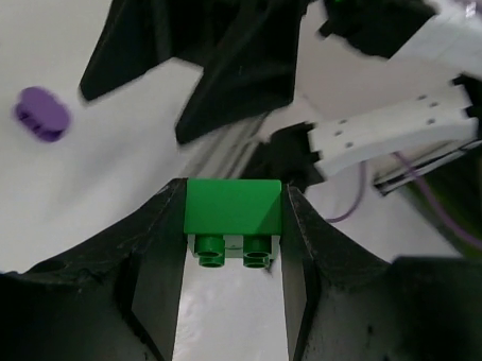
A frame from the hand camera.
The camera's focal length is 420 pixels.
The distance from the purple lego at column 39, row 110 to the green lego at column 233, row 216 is 16.3 inches.
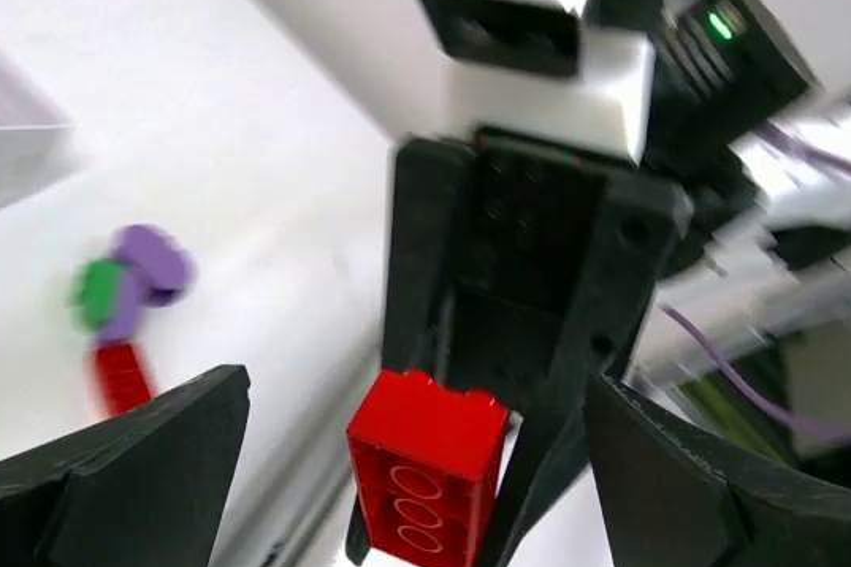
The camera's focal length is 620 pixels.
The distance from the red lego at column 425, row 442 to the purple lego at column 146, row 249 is 16.6 inches.
